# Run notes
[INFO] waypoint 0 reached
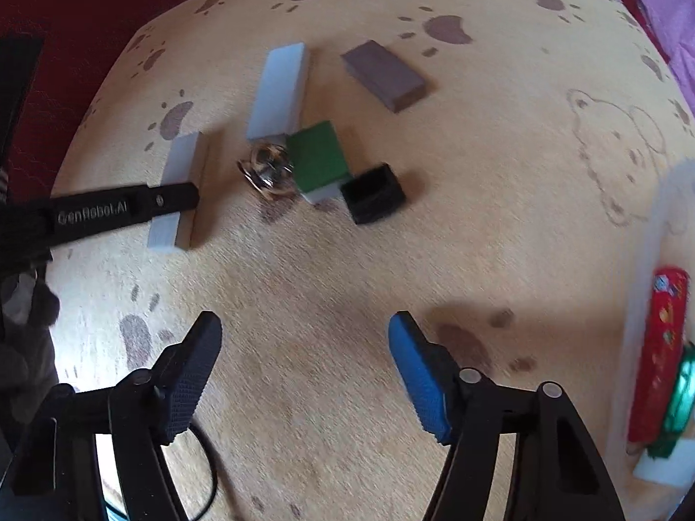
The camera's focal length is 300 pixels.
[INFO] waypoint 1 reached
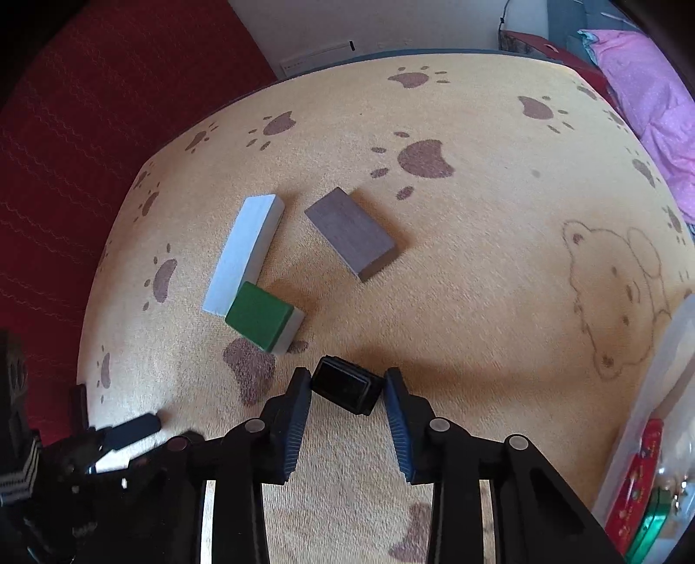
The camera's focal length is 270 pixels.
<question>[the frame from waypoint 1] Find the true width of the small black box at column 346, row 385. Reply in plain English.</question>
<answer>Edge to edge, the small black box at column 346, row 385 spans 0.020 meters.</answer>
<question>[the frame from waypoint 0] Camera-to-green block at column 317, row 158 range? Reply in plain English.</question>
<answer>The estimated depth of the green block at column 317, row 158 from the camera is 0.158 meters.</answer>
